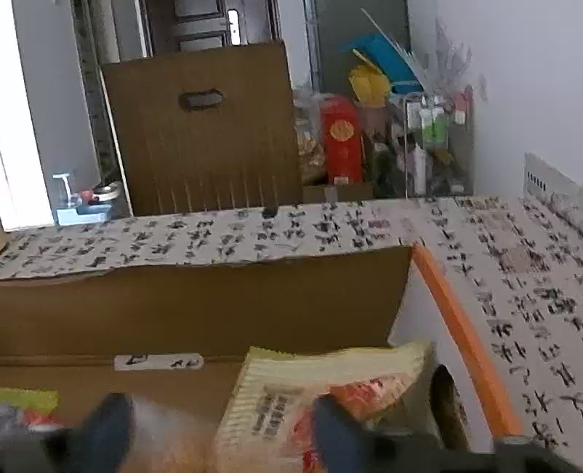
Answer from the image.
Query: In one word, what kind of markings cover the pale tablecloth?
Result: Writing
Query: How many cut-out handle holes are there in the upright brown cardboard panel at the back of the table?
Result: Just one
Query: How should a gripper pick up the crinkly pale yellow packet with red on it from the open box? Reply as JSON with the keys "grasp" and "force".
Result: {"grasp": "pinch the top edge of the packet and lift it straight up", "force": "gentle"}
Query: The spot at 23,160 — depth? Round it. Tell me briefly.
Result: Depth: 261 centimetres.
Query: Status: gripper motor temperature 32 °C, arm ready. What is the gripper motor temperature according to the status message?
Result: The gripper motor temperature is 32 °C.
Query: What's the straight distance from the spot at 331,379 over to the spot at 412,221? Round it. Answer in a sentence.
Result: It comes to 31 centimetres.
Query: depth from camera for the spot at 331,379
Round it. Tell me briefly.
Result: Looks like 25 centimetres.
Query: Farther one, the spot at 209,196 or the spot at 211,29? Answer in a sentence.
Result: It would be the spot at 211,29.
